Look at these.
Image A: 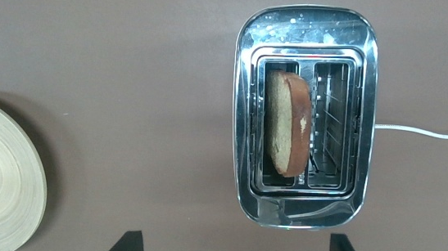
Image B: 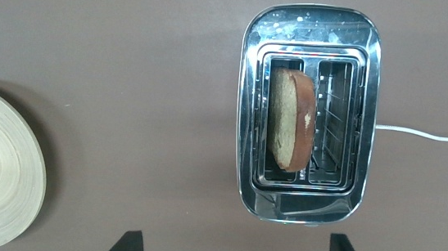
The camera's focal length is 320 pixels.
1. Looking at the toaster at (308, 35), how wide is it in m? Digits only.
0.15
